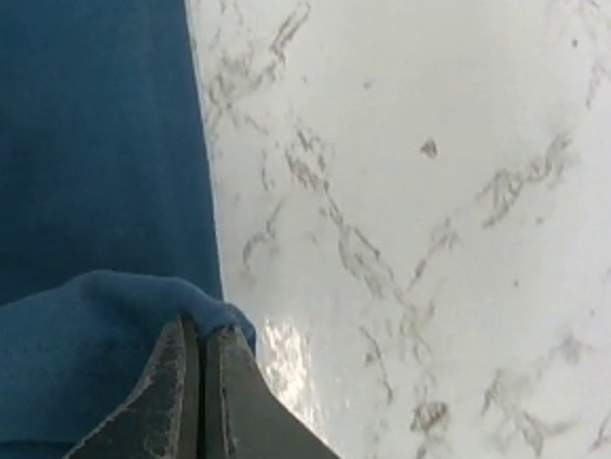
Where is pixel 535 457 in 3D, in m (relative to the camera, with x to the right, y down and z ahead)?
(0.071, 0.071, 0.266)

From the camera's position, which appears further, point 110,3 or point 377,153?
point 377,153

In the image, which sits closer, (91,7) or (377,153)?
(91,7)

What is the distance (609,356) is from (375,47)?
0.12m

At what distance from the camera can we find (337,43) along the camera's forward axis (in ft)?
0.84

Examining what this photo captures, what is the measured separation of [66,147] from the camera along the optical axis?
23.1 cm

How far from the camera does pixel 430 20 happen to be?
0.26 meters

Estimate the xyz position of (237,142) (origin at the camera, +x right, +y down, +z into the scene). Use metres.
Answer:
(-0.021, -0.026, 0.250)

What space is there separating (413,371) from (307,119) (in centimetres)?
8.4

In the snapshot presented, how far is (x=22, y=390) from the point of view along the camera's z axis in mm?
173

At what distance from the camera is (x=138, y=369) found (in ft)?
0.58

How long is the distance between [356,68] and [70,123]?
8.9 centimetres

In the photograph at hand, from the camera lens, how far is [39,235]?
23.0cm

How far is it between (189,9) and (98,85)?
0.04m

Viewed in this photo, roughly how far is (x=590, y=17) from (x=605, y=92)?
0.02 meters

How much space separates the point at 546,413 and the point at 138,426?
0.20 m

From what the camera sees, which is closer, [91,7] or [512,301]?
[91,7]

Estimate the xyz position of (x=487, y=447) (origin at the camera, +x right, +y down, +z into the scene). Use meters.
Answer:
(0.056, 0.067, 0.263)

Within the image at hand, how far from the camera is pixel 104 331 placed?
177mm

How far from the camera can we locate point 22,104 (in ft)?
0.75

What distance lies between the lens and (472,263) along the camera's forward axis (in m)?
0.26
